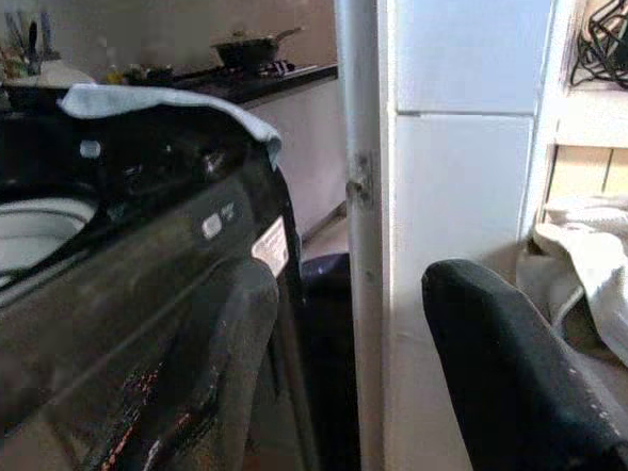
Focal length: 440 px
Seen from the camera, the point at [242, 198] lies at a depth of 0.380 meters.
From where the picture was taken, the light cloth at pixel [174, 100] is about 0.429 meters away.
The distance between the lens and the point at [615, 128] is 0.530 meters.
In this image, the depth of the point at [195, 437] is roughly 0.059 meters.
distance from the light cloth at pixel [174, 100] to the point at [242, 198] is roughly 0.137 meters
